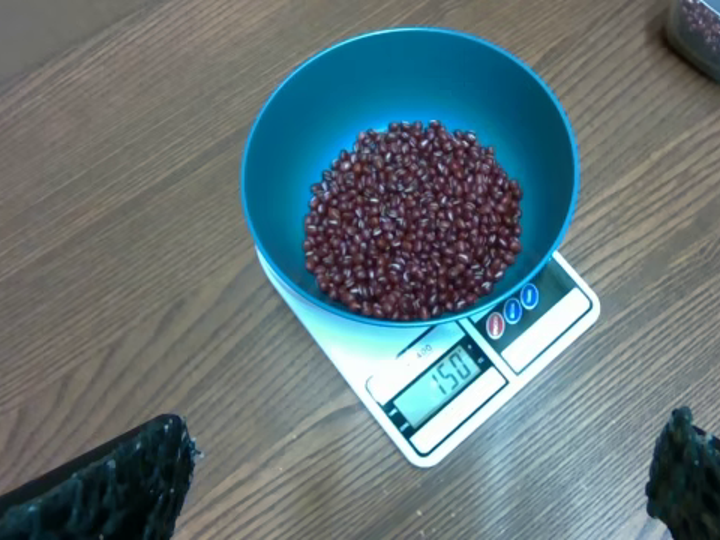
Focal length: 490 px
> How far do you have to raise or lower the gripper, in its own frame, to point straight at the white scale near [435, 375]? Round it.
Down 11 cm.
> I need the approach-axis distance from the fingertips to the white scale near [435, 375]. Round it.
16 cm.
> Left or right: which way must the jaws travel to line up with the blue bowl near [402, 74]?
Left.
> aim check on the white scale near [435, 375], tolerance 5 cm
No.
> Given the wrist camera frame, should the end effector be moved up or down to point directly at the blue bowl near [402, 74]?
Up.
